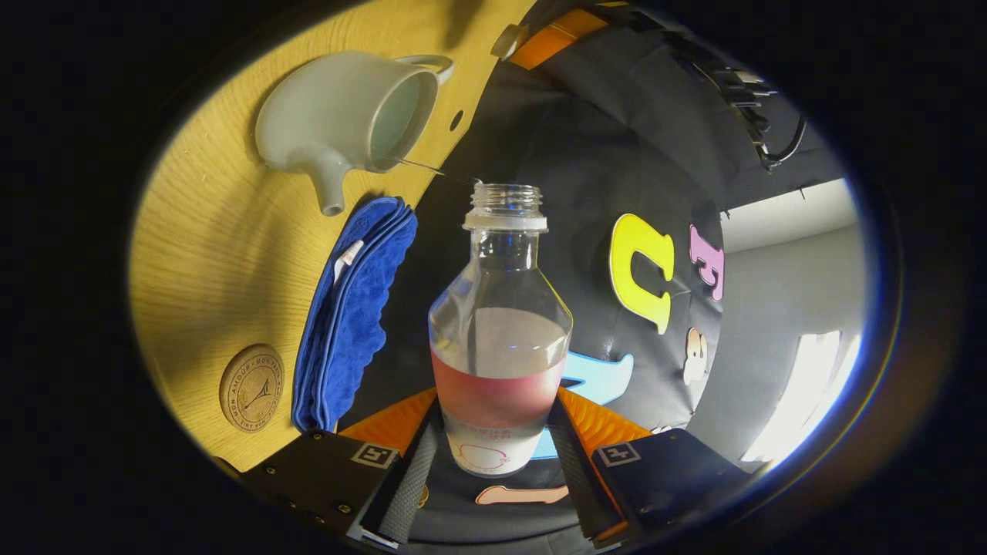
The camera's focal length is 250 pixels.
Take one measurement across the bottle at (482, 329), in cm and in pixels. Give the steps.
True span: about 5.2 cm
Endpoints: (429, 329), (570, 329)
Span in the image = 570 - 429 = 141 px
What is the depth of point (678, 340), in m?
0.614
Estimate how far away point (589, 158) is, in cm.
51.1
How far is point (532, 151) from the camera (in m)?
0.478
